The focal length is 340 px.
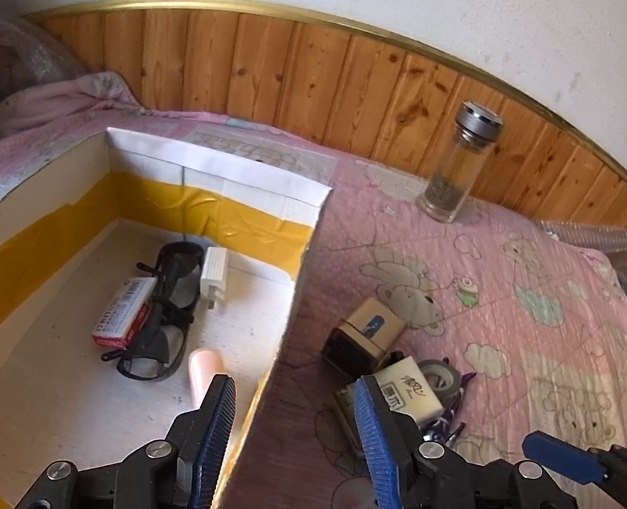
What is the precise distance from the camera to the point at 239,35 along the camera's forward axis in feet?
1.590

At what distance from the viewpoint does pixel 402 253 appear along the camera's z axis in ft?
1.399

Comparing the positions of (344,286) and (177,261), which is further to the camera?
(344,286)

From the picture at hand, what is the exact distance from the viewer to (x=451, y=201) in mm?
498

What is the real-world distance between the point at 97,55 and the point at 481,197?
31.88 inches

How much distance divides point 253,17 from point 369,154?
12.60 inches

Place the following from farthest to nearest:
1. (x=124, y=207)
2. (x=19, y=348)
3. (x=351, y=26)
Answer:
(x=351, y=26)
(x=124, y=207)
(x=19, y=348)

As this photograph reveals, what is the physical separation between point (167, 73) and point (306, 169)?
328mm

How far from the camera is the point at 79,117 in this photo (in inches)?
19.49

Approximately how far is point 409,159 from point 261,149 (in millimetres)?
267

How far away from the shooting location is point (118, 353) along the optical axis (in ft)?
0.759

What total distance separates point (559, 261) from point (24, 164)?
0.965 meters

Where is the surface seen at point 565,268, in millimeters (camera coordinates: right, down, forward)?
(495, 11, 542)

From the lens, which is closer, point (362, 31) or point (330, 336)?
point (330, 336)

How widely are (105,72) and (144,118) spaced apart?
0.470ft

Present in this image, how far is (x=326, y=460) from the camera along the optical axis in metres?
0.224

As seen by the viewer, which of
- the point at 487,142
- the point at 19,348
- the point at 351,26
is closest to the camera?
the point at 19,348

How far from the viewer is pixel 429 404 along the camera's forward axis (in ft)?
0.766

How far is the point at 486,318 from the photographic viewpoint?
0.380 meters

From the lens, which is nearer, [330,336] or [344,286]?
[330,336]

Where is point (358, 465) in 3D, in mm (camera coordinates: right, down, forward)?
(37, 159, 226)

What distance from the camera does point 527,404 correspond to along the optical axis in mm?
300

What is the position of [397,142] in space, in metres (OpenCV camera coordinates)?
(0.151, -0.202, 0.582)
